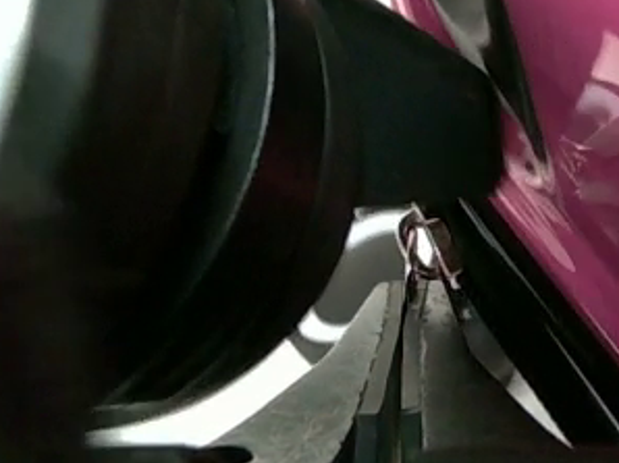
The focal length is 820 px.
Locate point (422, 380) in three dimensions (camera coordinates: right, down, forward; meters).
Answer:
(0.013, 0.017, 0.095)

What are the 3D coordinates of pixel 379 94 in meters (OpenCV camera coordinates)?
(0.008, -0.016, 0.097)

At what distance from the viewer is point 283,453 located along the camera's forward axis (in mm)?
76

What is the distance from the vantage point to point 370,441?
8.0 cm

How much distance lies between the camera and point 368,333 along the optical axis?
0.114 meters

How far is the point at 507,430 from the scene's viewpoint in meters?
0.080

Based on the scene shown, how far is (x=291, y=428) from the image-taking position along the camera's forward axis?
0.084 meters

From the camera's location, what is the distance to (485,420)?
0.083 m

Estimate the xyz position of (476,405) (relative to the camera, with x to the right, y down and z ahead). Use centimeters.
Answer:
(1.8, 1.9, 8.7)

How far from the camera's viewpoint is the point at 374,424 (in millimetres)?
84

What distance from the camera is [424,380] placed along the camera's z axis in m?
0.095

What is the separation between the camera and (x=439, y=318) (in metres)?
0.119
